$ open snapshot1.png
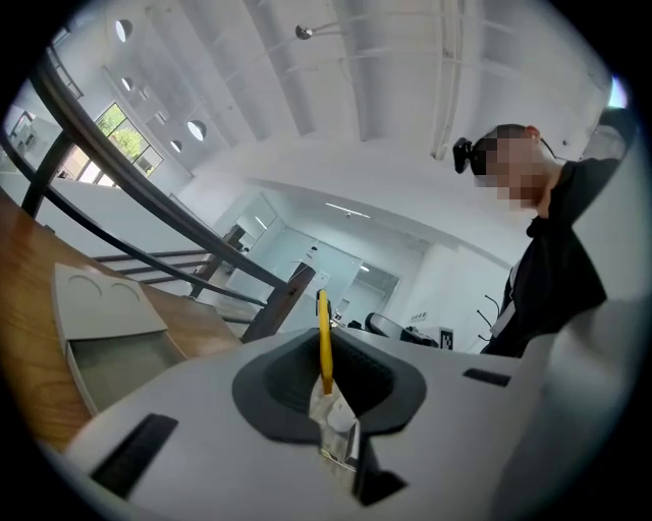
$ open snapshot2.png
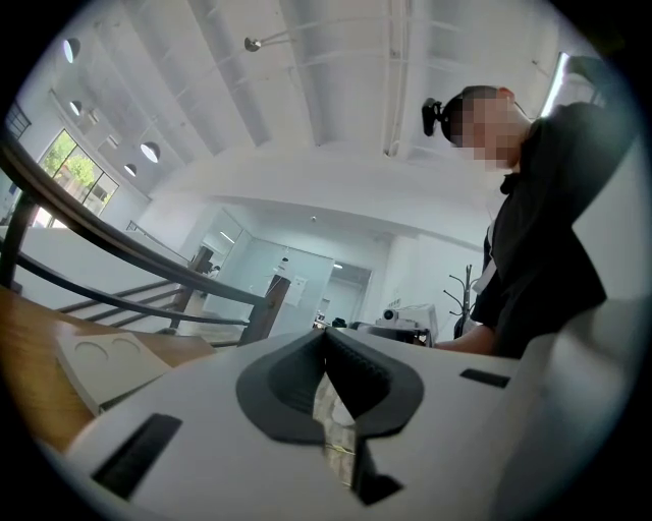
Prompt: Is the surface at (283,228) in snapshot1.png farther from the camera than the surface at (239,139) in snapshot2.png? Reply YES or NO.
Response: YES

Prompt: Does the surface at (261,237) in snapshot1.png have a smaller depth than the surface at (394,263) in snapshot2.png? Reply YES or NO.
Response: NO

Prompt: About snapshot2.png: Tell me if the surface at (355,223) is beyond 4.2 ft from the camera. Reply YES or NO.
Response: YES

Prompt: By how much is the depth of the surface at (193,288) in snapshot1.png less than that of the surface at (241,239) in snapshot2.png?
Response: 7 ft

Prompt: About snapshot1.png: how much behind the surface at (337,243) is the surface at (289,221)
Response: 2 ft

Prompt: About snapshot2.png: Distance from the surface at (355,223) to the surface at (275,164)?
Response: 6 ft

